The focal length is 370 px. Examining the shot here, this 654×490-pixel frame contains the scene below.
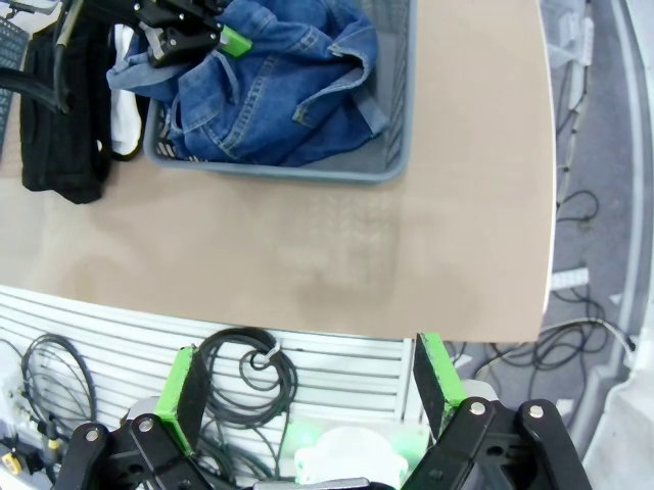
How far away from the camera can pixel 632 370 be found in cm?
109.0

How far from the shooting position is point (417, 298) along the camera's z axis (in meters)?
0.399

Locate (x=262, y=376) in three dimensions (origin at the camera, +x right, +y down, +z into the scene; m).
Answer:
(-0.104, 0.196, 0.567)

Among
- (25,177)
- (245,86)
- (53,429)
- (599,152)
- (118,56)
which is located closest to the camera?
(245,86)

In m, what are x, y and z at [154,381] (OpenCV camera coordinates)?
(-0.314, 0.233, 0.601)

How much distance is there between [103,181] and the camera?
42.2 cm

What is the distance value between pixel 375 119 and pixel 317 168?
0.270 feet

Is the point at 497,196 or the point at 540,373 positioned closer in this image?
the point at 497,196

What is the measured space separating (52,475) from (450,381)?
1.072 m

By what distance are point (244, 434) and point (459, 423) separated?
59.4 centimetres

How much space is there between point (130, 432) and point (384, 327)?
343mm

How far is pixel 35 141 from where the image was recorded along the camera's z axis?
365 mm

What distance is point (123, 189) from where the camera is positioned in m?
0.428

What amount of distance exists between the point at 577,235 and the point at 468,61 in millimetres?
1156

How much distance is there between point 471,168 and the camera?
38.1 cm

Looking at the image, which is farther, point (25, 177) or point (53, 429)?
point (53, 429)

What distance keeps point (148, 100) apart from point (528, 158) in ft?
1.499

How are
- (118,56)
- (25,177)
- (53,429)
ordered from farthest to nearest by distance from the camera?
(53,429) → (25,177) → (118,56)

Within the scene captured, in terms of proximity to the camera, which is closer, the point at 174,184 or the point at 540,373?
the point at 174,184

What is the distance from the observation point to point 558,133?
1177 mm

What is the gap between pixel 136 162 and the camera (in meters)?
0.423

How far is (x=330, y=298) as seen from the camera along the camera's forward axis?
40.9 cm

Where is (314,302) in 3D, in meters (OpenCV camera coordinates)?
(-0.014, 0.055, 0.411)
